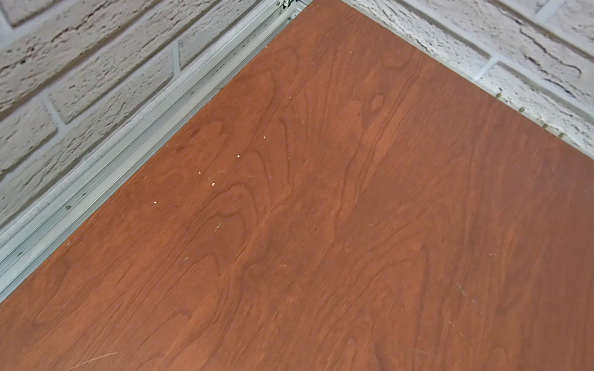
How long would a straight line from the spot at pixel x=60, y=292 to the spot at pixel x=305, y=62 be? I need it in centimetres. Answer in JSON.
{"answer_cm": 34.1}

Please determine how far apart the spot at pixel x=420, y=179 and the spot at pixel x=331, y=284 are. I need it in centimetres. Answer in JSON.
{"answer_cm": 15.6}

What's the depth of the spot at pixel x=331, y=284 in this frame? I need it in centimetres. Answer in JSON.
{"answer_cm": 27.9}

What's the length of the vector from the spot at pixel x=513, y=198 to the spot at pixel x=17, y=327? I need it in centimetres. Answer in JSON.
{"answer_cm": 48.9}

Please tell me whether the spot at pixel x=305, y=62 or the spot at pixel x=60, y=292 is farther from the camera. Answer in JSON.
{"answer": "spot at pixel x=305, y=62"}

